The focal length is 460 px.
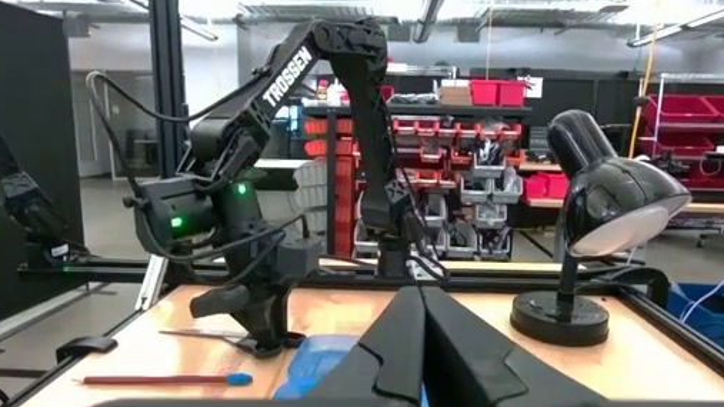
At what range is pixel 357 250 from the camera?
2.590 metres

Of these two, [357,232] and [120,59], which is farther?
[120,59]

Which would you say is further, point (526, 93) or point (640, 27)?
point (640, 27)

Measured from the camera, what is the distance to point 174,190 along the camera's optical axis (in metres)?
0.471

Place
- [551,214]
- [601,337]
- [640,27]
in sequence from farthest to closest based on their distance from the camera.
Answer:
1. [640,27]
2. [551,214]
3. [601,337]

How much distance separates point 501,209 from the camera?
2234 millimetres

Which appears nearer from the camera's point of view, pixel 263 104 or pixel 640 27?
pixel 263 104

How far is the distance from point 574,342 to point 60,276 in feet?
2.631

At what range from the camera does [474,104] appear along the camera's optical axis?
2.205 m

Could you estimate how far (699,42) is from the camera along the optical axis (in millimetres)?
4596

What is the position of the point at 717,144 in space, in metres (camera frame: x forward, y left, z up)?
(3.510, -2.760, 0.454)

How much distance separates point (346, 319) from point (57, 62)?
9.891 feet

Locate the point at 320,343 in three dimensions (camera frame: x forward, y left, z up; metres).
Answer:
(0.538, 0.048, -0.165)

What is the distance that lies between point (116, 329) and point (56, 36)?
9.690ft

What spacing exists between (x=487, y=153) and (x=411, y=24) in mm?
3023

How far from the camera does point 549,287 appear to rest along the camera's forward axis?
727 millimetres

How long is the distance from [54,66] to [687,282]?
4178 mm

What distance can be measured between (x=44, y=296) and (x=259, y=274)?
2785mm

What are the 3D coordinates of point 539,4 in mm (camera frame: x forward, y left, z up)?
(4585, -1748, 1953)

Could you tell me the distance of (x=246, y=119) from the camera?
1.665 ft

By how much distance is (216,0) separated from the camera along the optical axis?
469.2 cm

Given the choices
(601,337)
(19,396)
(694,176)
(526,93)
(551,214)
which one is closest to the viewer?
(19,396)

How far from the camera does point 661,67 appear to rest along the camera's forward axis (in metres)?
4.667
